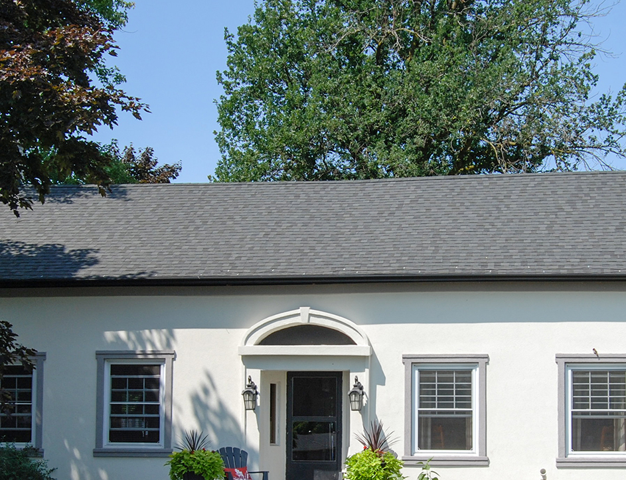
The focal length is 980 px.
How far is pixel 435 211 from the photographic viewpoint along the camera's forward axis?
687 inches

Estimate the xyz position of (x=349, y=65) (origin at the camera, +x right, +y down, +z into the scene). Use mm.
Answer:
(1281, -5923, 33915)

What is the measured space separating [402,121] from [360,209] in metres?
12.8

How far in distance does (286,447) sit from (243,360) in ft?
5.70

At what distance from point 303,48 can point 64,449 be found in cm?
2010

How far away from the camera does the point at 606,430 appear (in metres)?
14.6

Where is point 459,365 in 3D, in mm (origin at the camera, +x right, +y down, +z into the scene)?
(2288, 1971, 15112)

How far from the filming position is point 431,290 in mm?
15357

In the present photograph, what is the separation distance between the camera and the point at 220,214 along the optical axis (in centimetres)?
1854

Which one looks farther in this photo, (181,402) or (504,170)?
(504,170)

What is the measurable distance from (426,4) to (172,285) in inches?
842

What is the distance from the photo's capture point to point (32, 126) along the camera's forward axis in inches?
453

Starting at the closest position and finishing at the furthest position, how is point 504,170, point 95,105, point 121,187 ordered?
point 95,105, point 121,187, point 504,170

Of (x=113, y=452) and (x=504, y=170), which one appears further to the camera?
(x=504, y=170)

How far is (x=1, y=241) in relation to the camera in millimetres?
18181

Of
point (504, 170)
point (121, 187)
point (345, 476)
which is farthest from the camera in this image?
point (504, 170)

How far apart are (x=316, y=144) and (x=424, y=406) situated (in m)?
17.4

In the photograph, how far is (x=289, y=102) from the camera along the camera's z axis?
33076mm

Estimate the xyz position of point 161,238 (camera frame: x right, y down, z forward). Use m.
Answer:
(-2.66, -0.01, 17.76)

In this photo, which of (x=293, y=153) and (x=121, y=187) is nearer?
(x=121, y=187)

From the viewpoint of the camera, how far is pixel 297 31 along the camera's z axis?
110 feet

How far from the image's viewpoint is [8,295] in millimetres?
16929

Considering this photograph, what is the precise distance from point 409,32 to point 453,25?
151 cm
